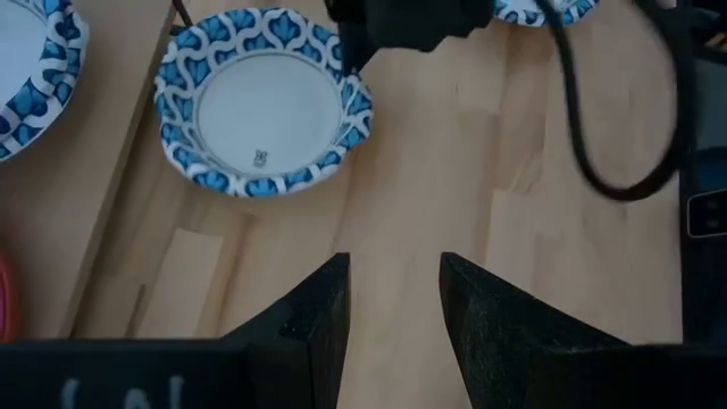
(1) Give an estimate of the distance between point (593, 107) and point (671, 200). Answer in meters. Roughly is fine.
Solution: Roughly 0.12 m.
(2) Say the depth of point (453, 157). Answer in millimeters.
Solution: Roughly 361 mm.
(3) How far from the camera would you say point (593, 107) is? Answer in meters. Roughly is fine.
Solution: Roughly 0.39 m.
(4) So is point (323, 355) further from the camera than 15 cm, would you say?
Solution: No.
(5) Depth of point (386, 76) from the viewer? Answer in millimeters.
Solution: Roughly 374 mm.
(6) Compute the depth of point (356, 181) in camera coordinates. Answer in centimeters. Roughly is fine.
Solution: Roughly 34 cm.
